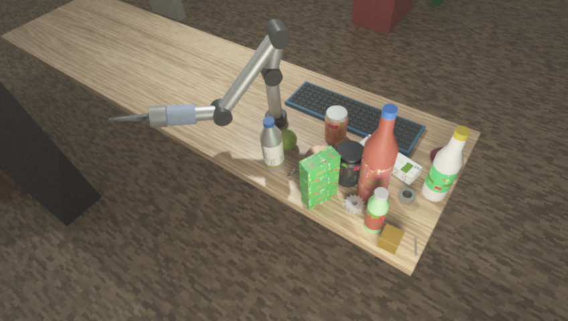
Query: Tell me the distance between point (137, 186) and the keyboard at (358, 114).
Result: about 53.8 in
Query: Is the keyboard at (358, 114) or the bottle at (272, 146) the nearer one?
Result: the bottle
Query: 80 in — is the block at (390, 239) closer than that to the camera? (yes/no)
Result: yes
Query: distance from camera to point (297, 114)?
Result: about 44.2 in
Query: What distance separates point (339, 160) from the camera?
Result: about 31.5 in
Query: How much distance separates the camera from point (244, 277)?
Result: about 60.5 in
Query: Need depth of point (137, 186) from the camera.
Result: about 75.0 in
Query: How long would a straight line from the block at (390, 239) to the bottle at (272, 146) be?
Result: about 14.5 in
